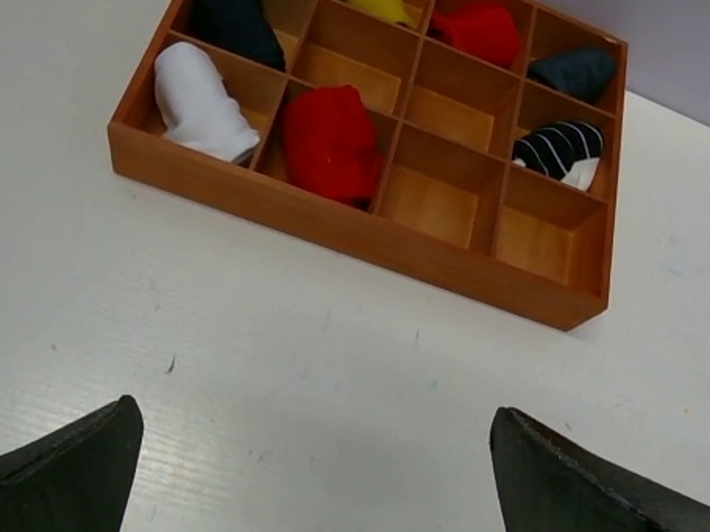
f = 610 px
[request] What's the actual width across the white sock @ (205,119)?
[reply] 44 mm, roughly.
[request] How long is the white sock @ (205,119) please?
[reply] Approximately 82 mm.
